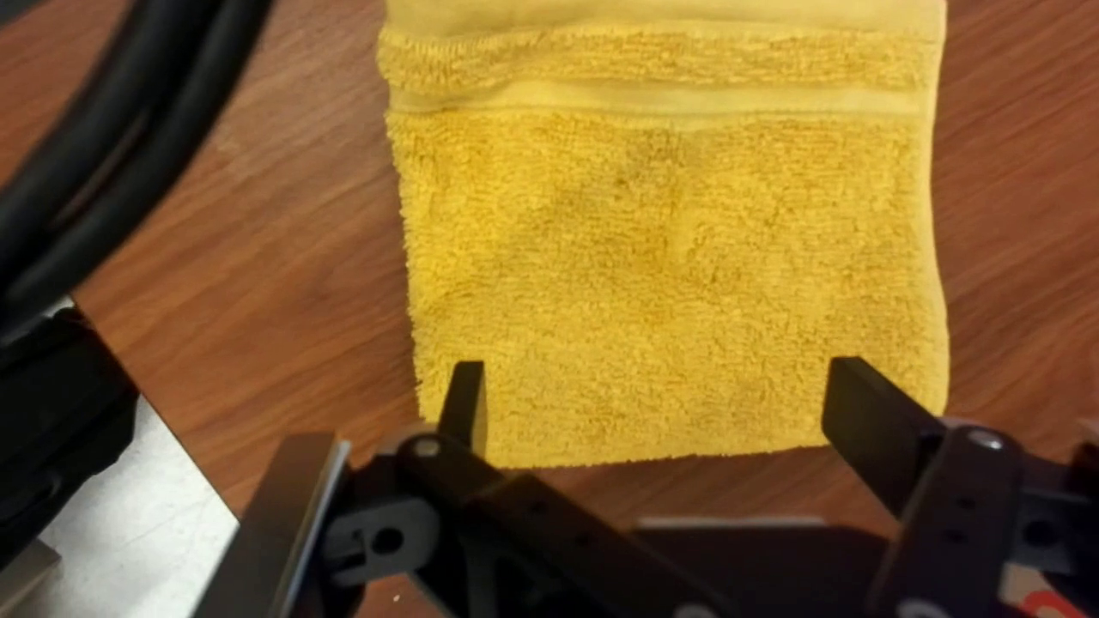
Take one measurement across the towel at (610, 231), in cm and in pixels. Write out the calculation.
Actual span ≈ 19.7 cm
Edges: (405, 233), (931, 229)
Span in the image = √((931 − 405)² + (233 − 229)²) = 526 px
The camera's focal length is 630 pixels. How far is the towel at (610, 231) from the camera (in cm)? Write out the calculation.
Depth = focal length × actual span ÷ span in the image = 630 × 19.7 ÷ 526 = 23.6 cm
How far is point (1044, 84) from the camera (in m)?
0.245
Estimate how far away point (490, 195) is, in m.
0.223
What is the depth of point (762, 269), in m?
0.240
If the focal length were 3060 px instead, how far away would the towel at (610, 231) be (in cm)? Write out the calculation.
Depth = focal length × actual span ÷ span in the image = 3060 × 19.7 ÷ 526 = 114.6 cm
